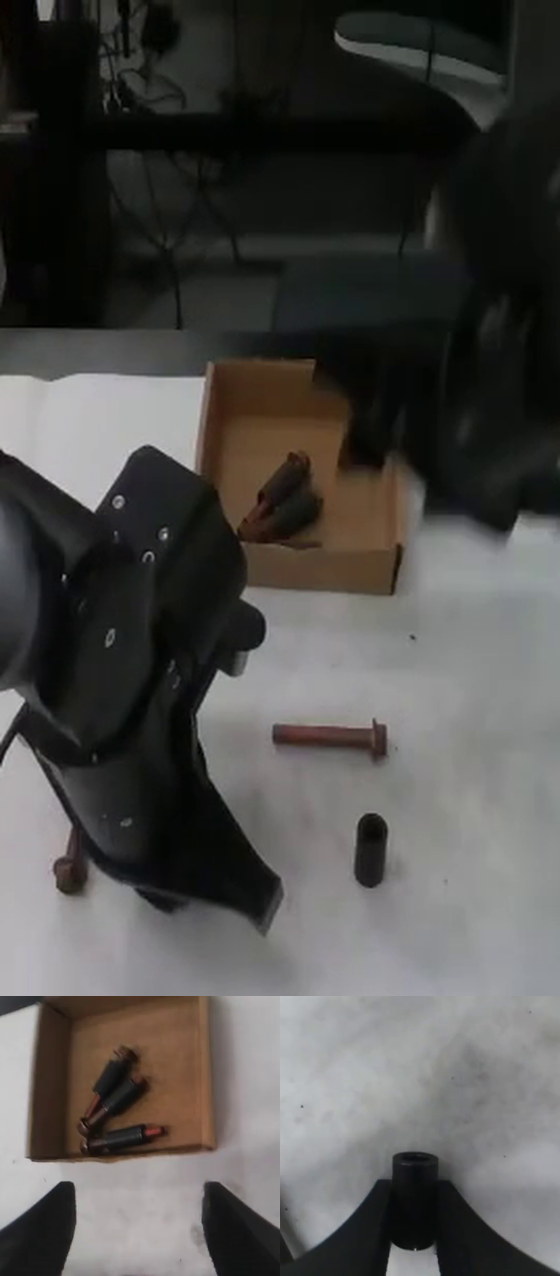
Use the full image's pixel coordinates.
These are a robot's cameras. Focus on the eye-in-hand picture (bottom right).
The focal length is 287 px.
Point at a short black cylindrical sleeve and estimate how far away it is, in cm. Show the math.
Location: (415, 1201)
Edge pixels: (410, 1249), (415, 1152)
Span in the image = sqrt((415 - 410)**2 + (1249 - 1152)**2) = 97 px
Actual span ~ 3.6 cm
Distance = focal length * actual span / span in the image = 287 * 3.6 / 97 = 10.7 cm
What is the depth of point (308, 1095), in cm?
11.8
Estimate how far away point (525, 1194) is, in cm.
12.5
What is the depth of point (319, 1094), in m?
0.12
